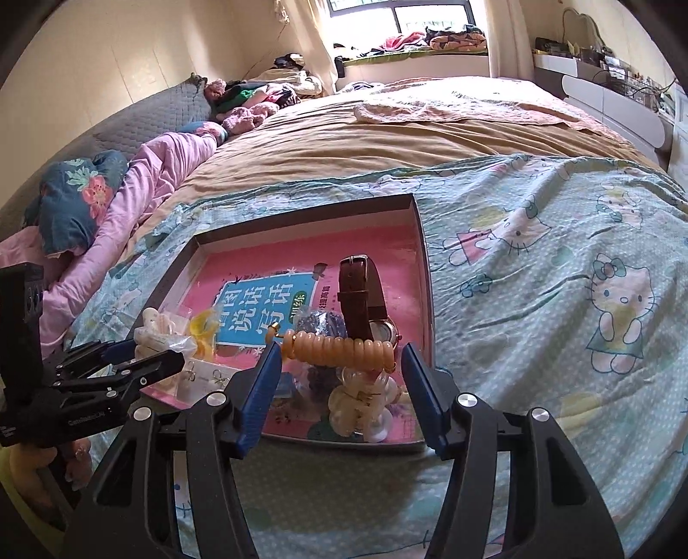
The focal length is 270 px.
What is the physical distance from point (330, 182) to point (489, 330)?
335 mm

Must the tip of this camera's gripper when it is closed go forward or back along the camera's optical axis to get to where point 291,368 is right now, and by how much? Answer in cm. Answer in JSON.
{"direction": "forward", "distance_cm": 2.9}

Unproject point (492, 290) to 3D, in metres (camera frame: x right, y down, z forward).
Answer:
(0.119, 0.006, 0.184)

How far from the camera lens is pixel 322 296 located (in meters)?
0.23

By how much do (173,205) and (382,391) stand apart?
0.82 meters

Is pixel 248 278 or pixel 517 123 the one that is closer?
pixel 248 278

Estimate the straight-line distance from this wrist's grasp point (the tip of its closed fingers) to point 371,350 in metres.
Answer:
0.02

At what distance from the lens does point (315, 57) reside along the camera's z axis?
1.71 m

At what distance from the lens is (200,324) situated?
23.7 centimetres

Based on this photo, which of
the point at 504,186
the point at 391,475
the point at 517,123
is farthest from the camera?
the point at 517,123

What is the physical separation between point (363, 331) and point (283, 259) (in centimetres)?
17.1

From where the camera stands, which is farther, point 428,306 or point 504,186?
point 504,186

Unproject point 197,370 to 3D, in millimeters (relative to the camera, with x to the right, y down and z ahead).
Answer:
(-116, 70, 182)

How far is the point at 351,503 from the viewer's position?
0.376 ft

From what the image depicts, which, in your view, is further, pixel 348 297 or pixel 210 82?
pixel 210 82

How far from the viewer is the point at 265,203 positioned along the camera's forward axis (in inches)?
16.58

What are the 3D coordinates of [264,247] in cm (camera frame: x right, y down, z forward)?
(-9.6, -4.4, 31.8)

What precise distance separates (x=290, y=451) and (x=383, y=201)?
0.24 meters

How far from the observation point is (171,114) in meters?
1.25

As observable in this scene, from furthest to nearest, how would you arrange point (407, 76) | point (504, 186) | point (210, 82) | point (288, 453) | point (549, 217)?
point (407, 76), point (210, 82), point (504, 186), point (549, 217), point (288, 453)

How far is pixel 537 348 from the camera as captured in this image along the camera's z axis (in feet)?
0.45

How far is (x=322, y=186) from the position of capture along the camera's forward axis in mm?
398

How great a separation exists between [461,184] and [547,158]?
0.618 feet

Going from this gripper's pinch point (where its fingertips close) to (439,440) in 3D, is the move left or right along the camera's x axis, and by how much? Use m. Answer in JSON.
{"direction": "right", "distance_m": 0.028}

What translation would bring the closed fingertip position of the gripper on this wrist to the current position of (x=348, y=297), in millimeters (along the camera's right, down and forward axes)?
(2, -28, 15)

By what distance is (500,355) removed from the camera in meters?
0.15

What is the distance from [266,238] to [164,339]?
7.09 inches
